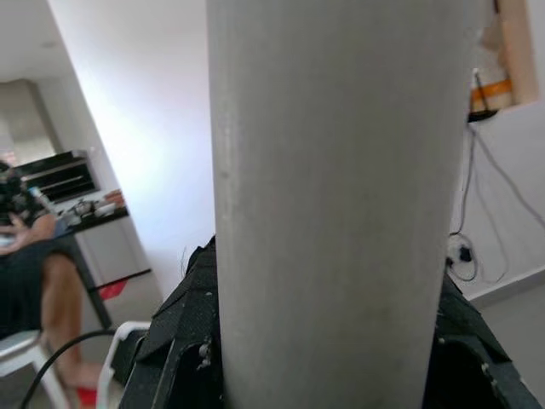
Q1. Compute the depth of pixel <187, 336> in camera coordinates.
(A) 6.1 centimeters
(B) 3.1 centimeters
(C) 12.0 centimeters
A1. (A) 6.1 centimeters

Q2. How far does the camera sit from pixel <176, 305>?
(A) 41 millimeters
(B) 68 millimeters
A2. (B) 68 millimeters

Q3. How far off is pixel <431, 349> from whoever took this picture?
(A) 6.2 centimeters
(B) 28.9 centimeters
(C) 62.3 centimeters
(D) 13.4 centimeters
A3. (A) 6.2 centimeters

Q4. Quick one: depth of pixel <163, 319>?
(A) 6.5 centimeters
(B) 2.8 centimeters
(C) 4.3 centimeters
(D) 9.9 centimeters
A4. (A) 6.5 centimeters

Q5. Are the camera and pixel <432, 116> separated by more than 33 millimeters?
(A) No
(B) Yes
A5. (B) Yes

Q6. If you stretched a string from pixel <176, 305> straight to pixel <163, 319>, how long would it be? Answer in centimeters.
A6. 0.4 centimeters.

